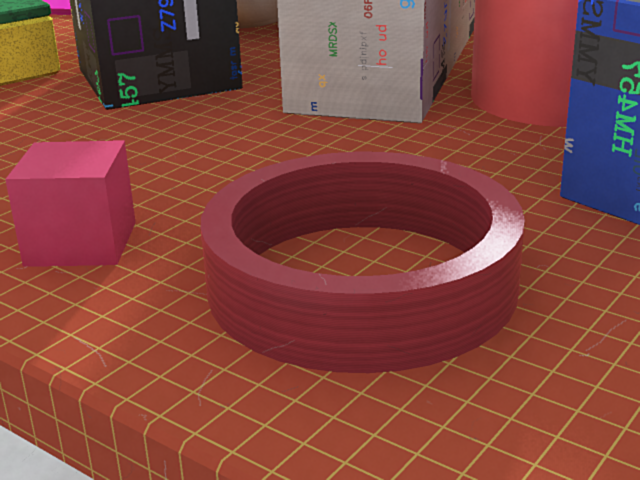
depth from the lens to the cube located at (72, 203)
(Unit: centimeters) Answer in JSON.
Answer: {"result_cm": 29.3}
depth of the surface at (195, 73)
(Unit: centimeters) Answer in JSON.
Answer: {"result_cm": 44.4}
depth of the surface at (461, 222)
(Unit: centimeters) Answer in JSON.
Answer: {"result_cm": 30.0}
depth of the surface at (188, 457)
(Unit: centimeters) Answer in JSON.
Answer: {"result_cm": 22.2}
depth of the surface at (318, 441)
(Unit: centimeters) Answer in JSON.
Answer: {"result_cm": 22.2}
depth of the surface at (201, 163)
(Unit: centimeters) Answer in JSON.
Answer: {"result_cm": 37.5}
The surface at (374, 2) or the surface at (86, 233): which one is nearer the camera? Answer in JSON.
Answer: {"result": "surface at (86, 233)"}
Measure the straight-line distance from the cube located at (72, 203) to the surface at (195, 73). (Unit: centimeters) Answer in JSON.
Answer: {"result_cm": 16.6}
